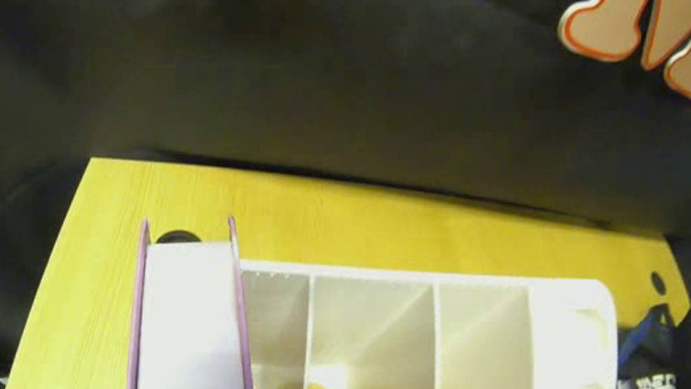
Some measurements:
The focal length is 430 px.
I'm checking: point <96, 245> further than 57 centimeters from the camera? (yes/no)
No
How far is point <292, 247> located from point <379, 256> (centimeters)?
Close to 10.5 centimeters.
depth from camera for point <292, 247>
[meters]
Around 0.454 meters.
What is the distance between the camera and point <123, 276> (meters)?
Looks like 0.361 meters.
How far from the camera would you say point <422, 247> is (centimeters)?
It's roughly 52.0 centimeters from the lens.
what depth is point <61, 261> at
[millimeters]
345 millimeters.
